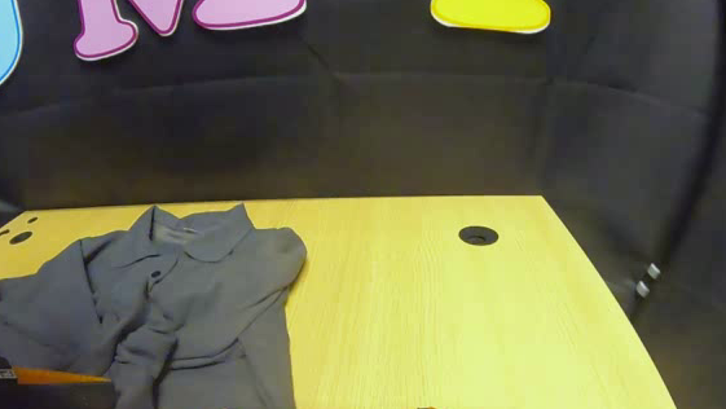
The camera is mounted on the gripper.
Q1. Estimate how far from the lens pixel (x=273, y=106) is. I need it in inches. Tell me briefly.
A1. Roughly 22.8in.

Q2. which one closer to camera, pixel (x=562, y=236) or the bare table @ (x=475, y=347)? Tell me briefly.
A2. The nearer one is the bare table @ (x=475, y=347).

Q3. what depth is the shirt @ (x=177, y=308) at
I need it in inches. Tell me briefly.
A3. About 15.5in from the camera.

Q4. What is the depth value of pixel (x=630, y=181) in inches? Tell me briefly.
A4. Depth: 22.9in.

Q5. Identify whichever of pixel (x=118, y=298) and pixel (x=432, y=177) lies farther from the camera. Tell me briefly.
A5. Pixel (x=432, y=177) lies farther out.

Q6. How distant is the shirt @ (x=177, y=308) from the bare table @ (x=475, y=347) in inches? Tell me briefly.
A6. Looks like 12.0in.

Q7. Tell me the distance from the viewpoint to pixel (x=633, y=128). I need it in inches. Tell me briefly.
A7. It's about 21.5in away.

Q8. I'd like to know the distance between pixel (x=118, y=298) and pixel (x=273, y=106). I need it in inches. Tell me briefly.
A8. Roughly 14.3in in a straight line.

